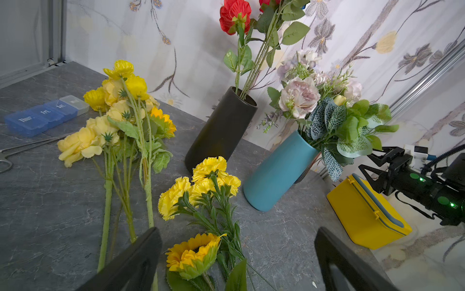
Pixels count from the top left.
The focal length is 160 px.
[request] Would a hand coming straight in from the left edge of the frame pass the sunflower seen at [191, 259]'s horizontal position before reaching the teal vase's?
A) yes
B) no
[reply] A) yes
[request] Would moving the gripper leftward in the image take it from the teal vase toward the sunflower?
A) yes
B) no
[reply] A) yes
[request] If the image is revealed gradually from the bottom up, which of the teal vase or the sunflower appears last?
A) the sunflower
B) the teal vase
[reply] B) the teal vase
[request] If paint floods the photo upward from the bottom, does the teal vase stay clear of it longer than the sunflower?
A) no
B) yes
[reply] B) yes
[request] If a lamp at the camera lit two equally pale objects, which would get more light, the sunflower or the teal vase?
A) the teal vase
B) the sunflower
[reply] B) the sunflower
